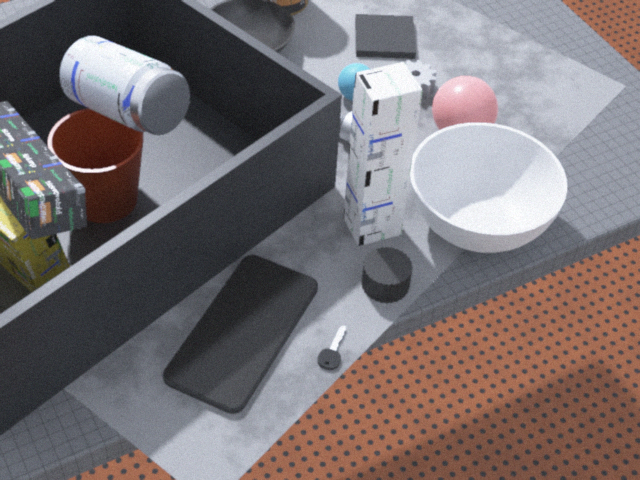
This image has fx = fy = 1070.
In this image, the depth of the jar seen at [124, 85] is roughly 36 in.
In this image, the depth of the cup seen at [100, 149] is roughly 41 in.
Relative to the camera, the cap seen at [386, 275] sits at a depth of 38 in.
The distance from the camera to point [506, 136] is 41 in.
